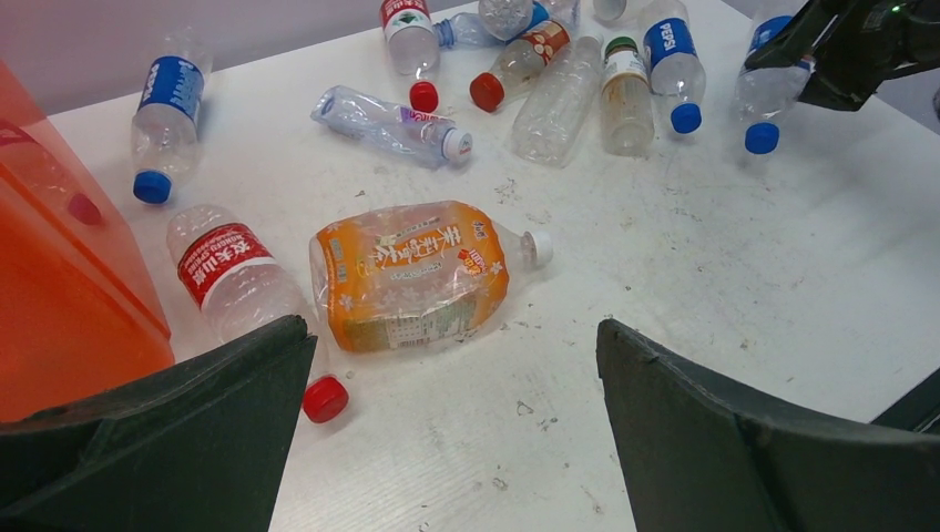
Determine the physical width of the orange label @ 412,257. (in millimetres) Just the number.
136

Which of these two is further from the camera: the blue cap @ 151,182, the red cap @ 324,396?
blue cap

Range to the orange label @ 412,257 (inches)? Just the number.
14.9

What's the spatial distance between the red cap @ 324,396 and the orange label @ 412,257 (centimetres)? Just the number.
12.2

